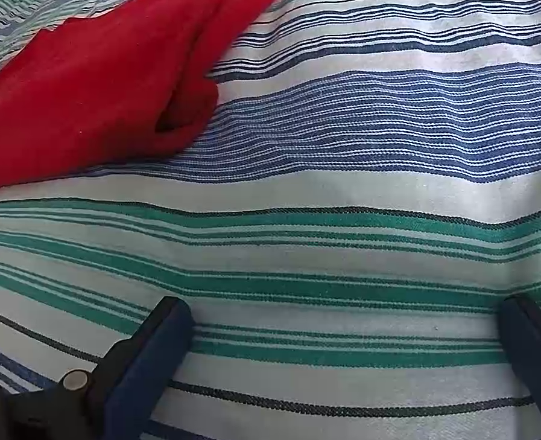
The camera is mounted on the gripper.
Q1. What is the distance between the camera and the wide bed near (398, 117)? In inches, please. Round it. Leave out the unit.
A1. 4

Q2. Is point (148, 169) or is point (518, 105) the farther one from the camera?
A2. point (148, 169)

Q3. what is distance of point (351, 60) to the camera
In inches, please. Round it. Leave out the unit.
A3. 6

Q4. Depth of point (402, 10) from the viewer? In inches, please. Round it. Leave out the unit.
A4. 6

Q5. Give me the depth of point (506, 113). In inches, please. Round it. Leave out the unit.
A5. 4

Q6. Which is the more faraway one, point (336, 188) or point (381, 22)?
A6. point (381, 22)

